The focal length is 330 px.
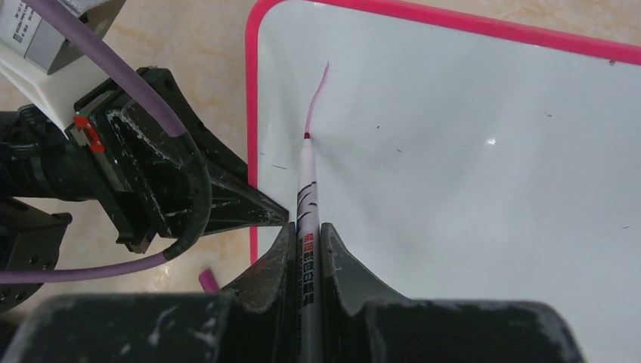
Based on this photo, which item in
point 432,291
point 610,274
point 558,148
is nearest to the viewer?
point 558,148

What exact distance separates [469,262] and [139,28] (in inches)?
16.39

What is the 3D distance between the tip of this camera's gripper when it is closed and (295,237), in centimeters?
3.0

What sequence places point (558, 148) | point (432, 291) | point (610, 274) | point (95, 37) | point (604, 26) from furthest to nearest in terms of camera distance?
point (604, 26) > point (432, 291) > point (610, 274) > point (558, 148) > point (95, 37)

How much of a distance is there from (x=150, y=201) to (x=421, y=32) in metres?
0.172

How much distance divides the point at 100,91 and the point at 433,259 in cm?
22.9

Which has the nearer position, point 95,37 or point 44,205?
point 95,37

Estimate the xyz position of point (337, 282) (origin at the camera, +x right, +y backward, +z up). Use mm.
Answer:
(4, -79, -24)

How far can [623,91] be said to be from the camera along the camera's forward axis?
0.135 meters

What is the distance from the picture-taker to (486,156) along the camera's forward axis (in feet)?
0.551

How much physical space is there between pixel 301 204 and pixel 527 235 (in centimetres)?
14.6

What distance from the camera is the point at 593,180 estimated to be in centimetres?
16.4

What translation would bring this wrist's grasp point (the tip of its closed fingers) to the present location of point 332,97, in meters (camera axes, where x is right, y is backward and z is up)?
(0.010, -0.015, 0.064)

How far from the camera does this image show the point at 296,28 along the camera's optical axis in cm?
14.6

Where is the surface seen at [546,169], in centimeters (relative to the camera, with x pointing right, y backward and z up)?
(11.5, -16.6, 0.7)

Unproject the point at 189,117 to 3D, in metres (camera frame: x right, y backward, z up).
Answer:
(-0.083, -0.206, 0.042)

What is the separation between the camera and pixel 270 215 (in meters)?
0.219

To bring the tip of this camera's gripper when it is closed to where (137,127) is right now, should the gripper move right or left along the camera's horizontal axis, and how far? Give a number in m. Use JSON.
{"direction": "left", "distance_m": 0.091}

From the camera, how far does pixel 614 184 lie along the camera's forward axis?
6.44 inches

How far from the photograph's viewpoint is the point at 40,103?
14.9 cm

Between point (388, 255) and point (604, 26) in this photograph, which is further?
point (604, 26)

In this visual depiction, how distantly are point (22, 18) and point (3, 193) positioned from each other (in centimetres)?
13.2

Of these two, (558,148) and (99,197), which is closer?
(558,148)

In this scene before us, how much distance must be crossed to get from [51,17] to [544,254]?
0.872 feet

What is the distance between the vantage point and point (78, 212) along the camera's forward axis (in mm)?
357

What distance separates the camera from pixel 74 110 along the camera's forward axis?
0.161m

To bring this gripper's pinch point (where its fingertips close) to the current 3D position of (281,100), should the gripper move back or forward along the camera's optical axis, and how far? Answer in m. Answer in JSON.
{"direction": "forward", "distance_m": 0.022}
